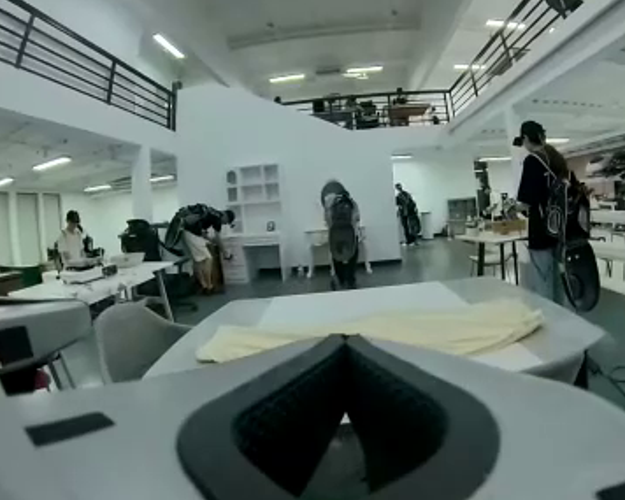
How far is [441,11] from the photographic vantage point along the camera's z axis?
384.6 centimetres

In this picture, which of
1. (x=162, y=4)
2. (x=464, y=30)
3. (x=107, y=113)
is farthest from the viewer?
(x=464, y=30)

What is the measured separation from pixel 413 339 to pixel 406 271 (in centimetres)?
350.7

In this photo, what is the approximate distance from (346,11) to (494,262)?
655.9 centimetres

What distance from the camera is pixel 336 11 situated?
4825 mm

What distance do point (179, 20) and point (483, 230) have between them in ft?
22.33

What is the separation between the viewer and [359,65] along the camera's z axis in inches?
275.41

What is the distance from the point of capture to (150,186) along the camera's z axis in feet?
13.29

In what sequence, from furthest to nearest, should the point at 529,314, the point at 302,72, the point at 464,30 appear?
the point at 302,72, the point at 464,30, the point at 529,314

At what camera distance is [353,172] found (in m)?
4.28

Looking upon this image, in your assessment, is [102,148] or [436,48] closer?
[102,148]

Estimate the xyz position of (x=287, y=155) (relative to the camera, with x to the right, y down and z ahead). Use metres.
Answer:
(-0.458, -1.596, 4.321)

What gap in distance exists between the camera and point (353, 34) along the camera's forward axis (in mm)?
5550

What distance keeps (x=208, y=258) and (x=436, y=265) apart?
3461 mm

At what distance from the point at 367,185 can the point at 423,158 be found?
2.51m

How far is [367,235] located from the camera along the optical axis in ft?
14.43

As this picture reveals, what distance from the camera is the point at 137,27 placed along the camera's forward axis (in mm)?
3423

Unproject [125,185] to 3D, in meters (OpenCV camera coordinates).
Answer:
(-5.262, -1.604, 6.602)

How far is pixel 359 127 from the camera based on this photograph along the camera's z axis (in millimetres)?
5616

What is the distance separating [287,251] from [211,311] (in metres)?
1.71

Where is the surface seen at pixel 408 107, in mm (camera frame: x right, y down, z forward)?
(2130, -3179, 5152)

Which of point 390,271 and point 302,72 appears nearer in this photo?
point 390,271

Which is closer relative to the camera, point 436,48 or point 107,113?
point 107,113
